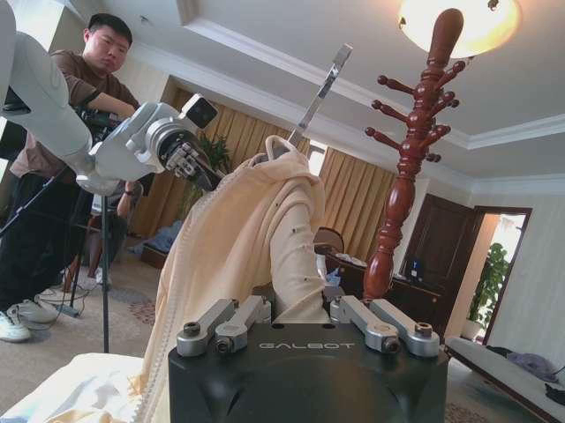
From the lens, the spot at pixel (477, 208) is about 5.07 m away.
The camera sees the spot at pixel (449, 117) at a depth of 3.71 m.
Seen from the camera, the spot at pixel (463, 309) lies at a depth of 5.15 m.
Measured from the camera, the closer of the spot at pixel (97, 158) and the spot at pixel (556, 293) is the spot at pixel (97, 158).
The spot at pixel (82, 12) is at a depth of 3.34 m.
